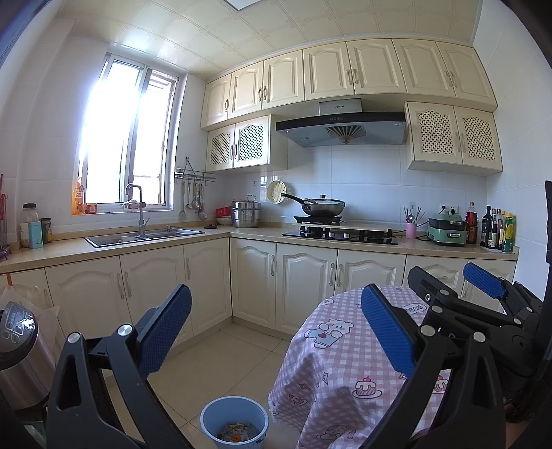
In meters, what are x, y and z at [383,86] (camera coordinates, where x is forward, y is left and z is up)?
(1.071, -0.720, 0.933)

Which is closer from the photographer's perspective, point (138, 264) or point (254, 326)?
point (138, 264)

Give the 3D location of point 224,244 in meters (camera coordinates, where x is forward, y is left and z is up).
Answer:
(1.535, 0.374, -0.133)

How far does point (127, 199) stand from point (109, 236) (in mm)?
386

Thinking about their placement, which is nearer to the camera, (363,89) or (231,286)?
(363,89)

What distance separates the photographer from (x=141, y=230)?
1317 mm

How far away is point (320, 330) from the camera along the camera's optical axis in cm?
45.1

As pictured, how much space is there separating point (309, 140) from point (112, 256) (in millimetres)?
1587

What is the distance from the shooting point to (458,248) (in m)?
0.90

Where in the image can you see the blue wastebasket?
(235, 420)

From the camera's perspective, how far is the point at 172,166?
5.567 ft

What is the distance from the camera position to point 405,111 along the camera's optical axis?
3.723ft

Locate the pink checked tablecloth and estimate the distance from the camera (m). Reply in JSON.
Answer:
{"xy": [345, 359], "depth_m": 0.335}

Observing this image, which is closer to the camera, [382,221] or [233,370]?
[233,370]

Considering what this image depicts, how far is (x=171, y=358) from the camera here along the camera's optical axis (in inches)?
42.25

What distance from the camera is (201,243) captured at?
4.362 ft

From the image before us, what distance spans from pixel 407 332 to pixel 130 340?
0.12 m

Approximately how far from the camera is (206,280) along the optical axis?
1384 millimetres

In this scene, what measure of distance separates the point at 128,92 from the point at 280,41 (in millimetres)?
1370

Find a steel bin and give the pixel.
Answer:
(17, 356)
